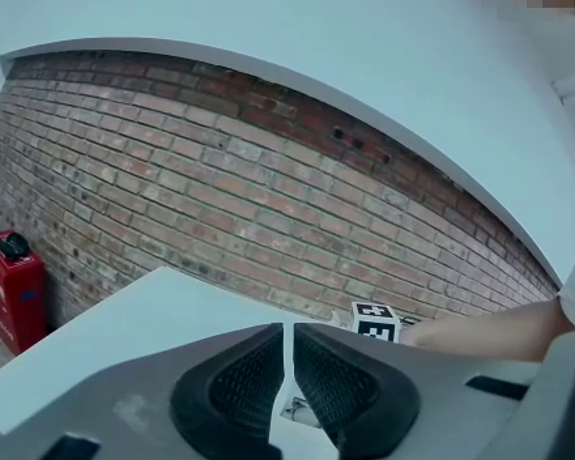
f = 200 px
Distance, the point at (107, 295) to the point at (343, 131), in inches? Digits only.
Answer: 43.0
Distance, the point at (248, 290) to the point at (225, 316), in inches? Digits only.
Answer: 6.2
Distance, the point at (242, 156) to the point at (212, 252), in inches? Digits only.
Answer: 13.0
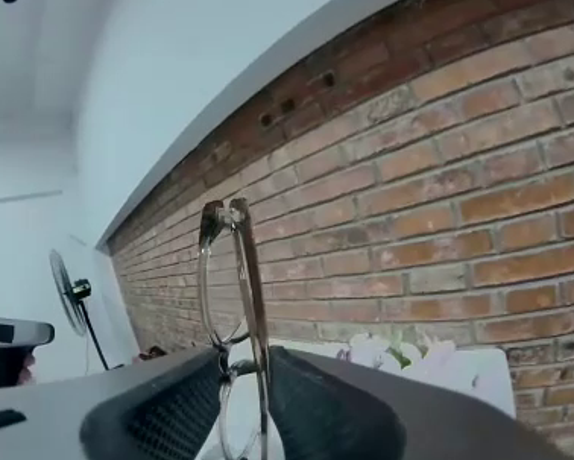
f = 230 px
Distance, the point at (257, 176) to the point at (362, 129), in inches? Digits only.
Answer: 12.1
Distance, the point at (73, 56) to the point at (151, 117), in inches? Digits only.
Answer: 75.7
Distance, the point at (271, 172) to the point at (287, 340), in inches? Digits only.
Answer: 19.7
